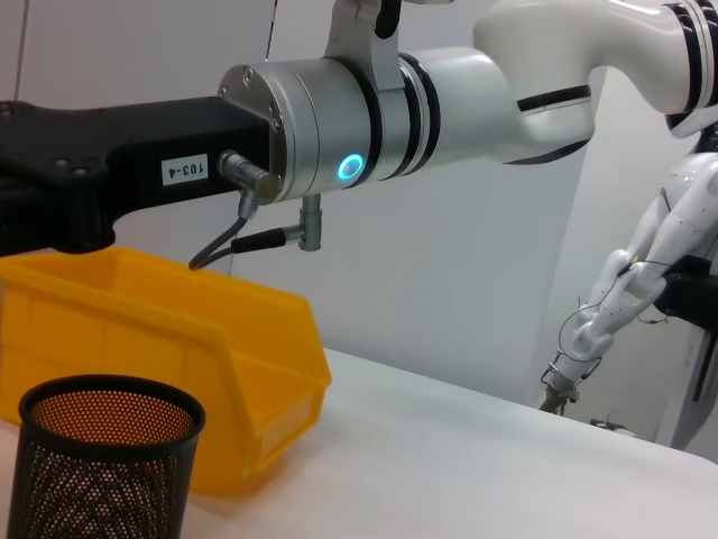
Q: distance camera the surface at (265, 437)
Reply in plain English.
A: The depth of the surface at (265, 437) is 447 mm.
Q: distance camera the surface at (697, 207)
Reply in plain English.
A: The depth of the surface at (697, 207) is 1746 mm.
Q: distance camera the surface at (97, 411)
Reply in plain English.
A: The depth of the surface at (97, 411) is 358 mm.
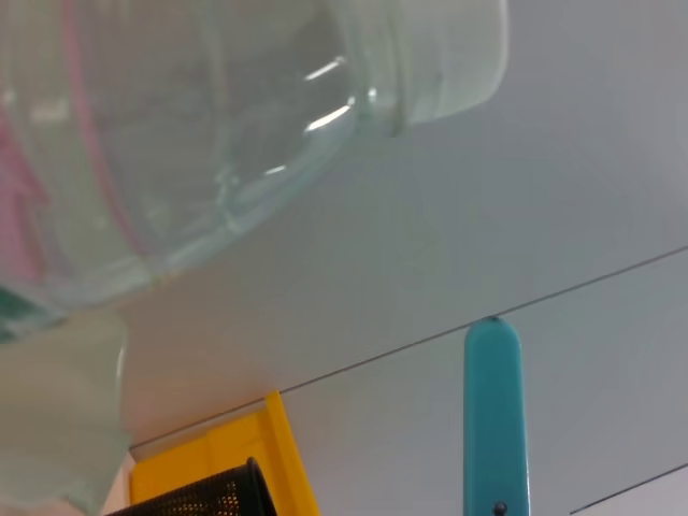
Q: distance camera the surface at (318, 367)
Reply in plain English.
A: The depth of the surface at (318, 367) is 531 mm.
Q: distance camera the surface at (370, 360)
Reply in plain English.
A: The depth of the surface at (370, 360) is 546 mm.
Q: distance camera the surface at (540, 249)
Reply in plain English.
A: The depth of the surface at (540, 249) is 527 mm.
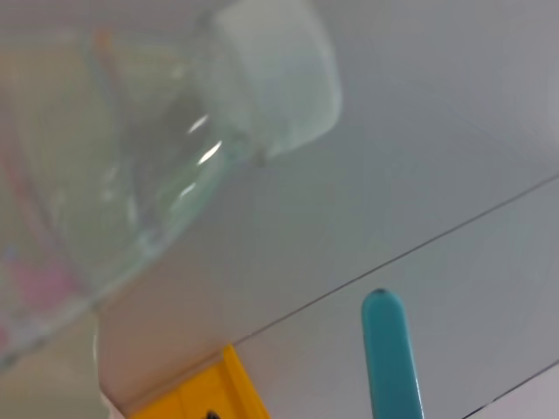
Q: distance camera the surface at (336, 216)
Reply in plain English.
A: The depth of the surface at (336, 216) is 495 mm.
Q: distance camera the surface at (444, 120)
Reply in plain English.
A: The depth of the surface at (444, 120) is 479 mm.
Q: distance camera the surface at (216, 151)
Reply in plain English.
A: The depth of the surface at (216, 151) is 412 mm.
